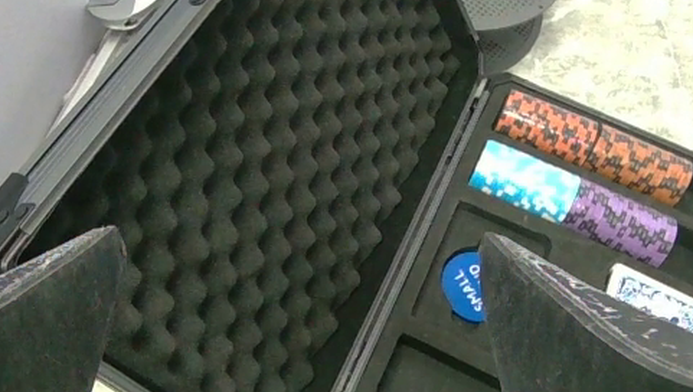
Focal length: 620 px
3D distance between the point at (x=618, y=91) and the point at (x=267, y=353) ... 15.5 inches
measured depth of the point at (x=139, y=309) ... 11.2 inches
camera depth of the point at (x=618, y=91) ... 21.8 inches
